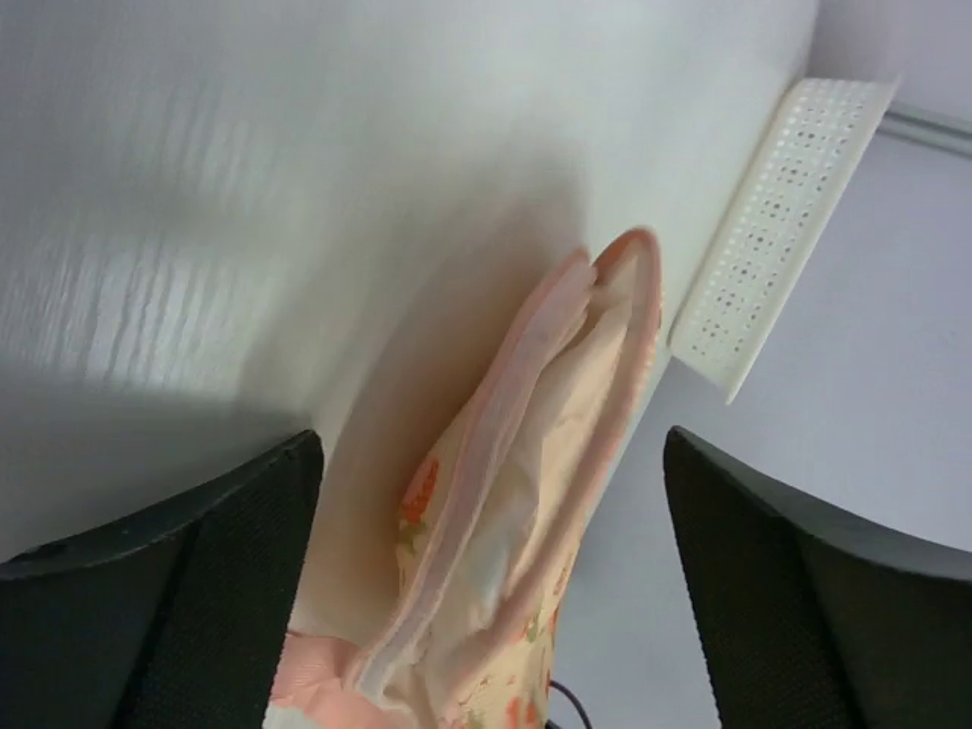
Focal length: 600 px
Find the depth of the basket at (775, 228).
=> Roughly 0.553 meters.
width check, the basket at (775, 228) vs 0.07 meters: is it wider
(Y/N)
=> Y.
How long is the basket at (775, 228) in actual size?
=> Maybe 0.304 meters.
